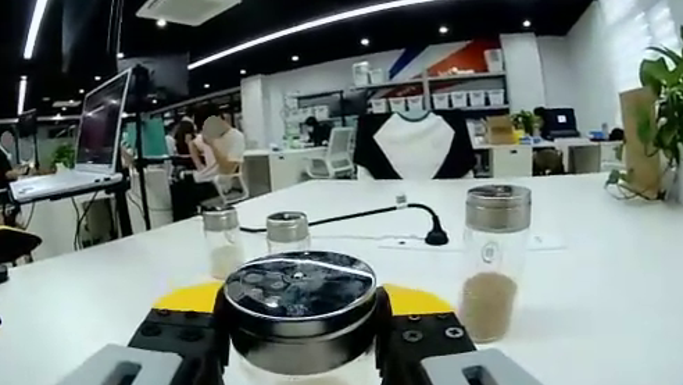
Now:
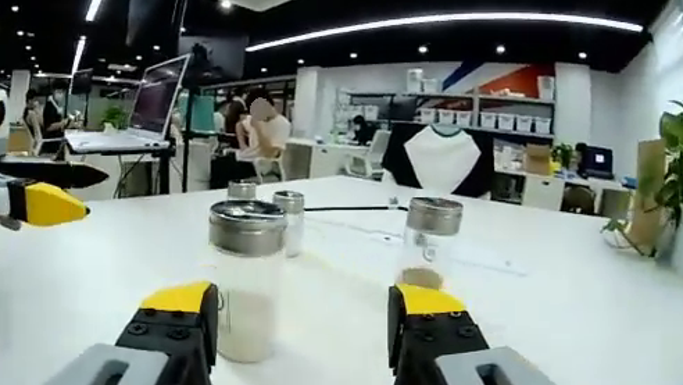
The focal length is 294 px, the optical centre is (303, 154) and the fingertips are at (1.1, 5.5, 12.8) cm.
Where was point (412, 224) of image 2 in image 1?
[477, 224]
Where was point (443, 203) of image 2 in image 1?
[502, 192]
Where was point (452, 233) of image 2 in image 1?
[525, 225]
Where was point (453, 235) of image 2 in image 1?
[526, 228]
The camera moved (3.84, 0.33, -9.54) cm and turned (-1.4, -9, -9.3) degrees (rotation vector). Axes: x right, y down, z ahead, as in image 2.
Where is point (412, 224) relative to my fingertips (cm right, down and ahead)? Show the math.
In image 1: (477, 224)
Lens distortion: too large to triangulate
Estimated depth ≈ 25.2 cm
Right of the camera ≈ 10.1 cm
Down from the camera ≈ 6.4 cm
Offset = (right, down, depth) - fingertips = (10.1, 6.4, 25.2) - (1.1, 5.5, 12.8) = (9.0, 0.9, 12.4) cm
Between the fingers? no
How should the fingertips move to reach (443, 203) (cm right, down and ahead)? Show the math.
In image 1: (502, 192)
Lens distortion: too large to triangulate
Estimated depth ≈ 25.0 cm
Right of the camera ≈ 13.1 cm
Down from the camera ≈ 4.6 cm
Offset = (right, down, depth) - fingertips = (13.1, 4.6, 25.0) - (1.1, 5.5, 12.8) = (12.0, -0.9, 12.2) cm
Between the fingers? no
